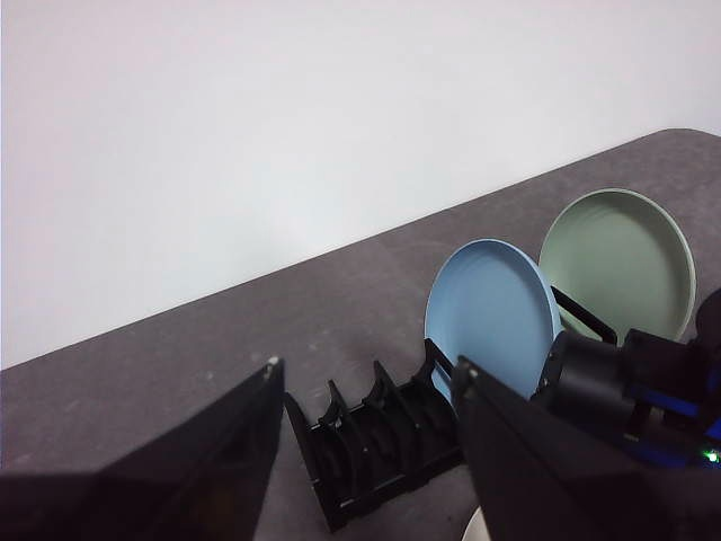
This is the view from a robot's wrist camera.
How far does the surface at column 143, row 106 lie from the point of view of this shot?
70.6 cm
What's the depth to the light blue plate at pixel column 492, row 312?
55.4 cm
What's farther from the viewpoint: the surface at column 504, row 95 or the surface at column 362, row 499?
the surface at column 504, row 95
